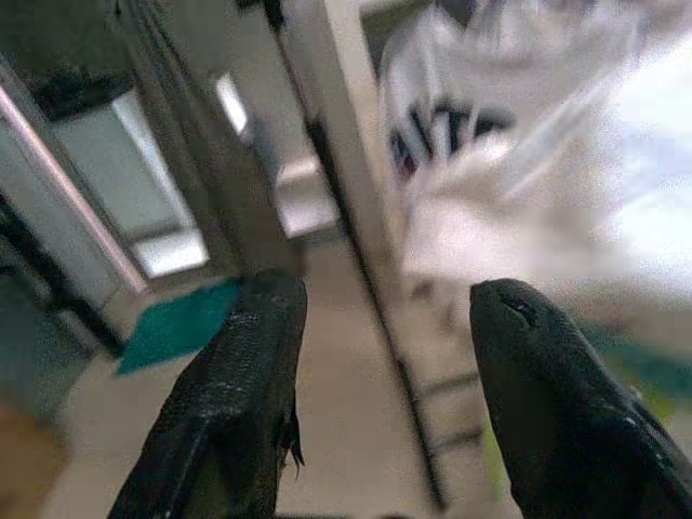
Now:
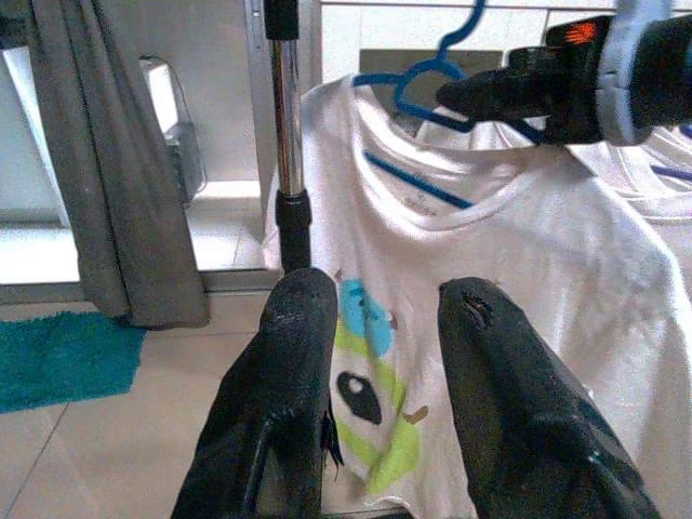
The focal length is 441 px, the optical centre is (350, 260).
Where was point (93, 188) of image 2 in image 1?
[198, 185]
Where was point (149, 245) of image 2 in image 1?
[247, 219]
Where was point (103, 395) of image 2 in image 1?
hidden
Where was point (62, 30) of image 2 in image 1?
[154, 75]
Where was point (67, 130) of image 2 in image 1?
[172, 145]
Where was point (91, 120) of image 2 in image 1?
[186, 134]
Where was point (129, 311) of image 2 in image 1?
[244, 276]
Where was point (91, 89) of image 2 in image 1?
[181, 110]
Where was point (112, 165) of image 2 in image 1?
[208, 163]
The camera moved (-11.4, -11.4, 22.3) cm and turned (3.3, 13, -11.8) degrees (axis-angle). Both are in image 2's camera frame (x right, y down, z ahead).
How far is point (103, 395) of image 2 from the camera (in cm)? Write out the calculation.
Match in image 1: hidden, so can't triangulate
Depth ~ 108.5 cm
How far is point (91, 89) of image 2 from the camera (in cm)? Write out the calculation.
Match in image 1: (181, 110)
Lens distortion: small
With the camera's turn undone = (181, 110) rotated by (-3.3, -13, 11.8) degrees = (96, 78)
Disparity in y = 78 - 89 = -11 px
Pixels from centre = 78 - 260 = -182 px
Depth = (focal length * move down - pixels from centre * move ahead) / disparity = (441 * (-11.4) - (-182) * 22.3) / (-11) = (-5027.4 - (-4058.6)) / (-11) = -968.8 / (-11) = 88.1 cm
